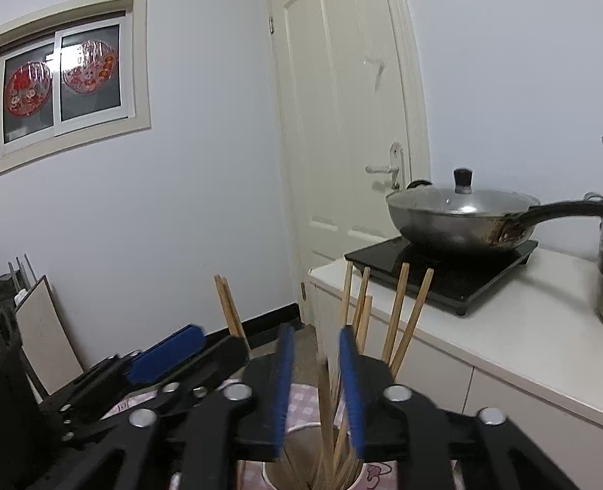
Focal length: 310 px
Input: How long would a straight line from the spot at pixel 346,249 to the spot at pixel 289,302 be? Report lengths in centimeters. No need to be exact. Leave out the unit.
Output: 69
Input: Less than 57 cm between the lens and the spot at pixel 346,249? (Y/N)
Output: N.
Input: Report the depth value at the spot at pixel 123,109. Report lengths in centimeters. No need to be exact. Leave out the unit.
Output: 131
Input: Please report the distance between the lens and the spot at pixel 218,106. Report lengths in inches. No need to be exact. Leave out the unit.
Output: 58
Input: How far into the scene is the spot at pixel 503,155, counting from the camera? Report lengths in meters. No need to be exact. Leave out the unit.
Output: 0.66
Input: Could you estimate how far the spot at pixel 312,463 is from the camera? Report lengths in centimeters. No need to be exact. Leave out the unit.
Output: 23
